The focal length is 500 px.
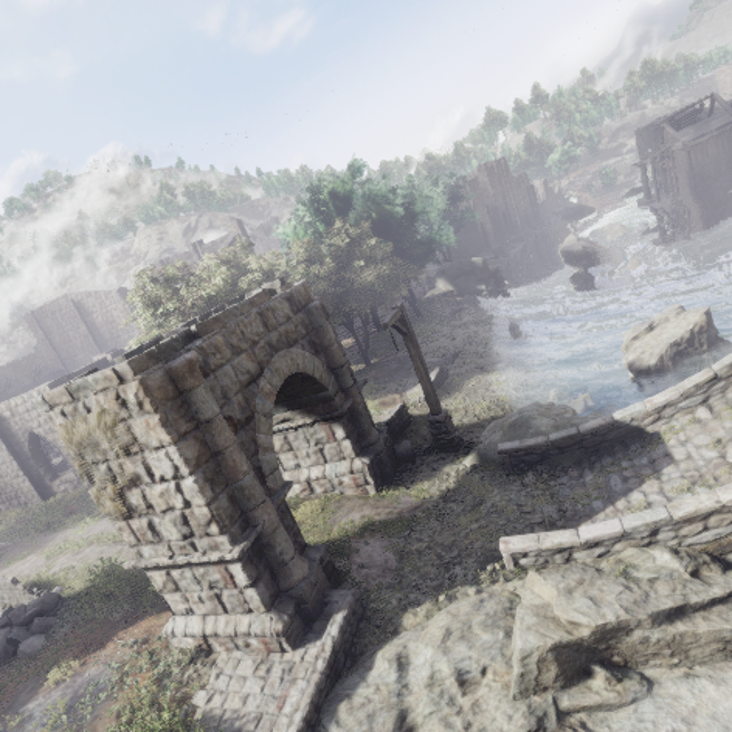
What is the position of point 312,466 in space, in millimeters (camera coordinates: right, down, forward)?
(-1636, 3007, 14465)

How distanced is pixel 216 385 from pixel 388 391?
564 inches

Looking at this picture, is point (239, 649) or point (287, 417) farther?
point (287, 417)

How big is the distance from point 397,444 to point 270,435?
7.41 meters

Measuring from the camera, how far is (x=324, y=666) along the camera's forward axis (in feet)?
26.7

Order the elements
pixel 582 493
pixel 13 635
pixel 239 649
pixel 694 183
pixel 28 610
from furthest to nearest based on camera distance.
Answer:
pixel 694 183
pixel 28 610
pixel 13 635
pixel 582 493
pixel 239 649

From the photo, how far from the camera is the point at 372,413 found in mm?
18966

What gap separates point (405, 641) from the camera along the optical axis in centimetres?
875

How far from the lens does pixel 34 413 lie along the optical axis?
24080 mm

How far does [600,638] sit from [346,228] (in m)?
22.9

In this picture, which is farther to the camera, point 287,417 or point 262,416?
point 287,417

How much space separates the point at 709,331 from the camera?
17.8 m

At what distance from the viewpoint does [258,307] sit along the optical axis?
11.3 metres

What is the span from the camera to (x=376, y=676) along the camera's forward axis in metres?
8.13

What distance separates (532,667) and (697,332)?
1442 centimetres

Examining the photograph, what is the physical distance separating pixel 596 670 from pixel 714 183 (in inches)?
2600

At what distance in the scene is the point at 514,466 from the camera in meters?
12.9

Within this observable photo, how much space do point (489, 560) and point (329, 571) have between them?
3.40 meters

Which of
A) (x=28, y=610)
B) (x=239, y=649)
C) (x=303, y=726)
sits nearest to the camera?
(x=303, y=726)

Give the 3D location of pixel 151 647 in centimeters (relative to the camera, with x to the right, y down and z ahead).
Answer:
(-473, 619, 1010)

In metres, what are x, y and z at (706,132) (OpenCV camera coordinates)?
(36.17, -24.72, 58.76)

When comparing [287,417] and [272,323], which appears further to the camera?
[287,417]

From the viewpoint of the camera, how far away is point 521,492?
1175 cm
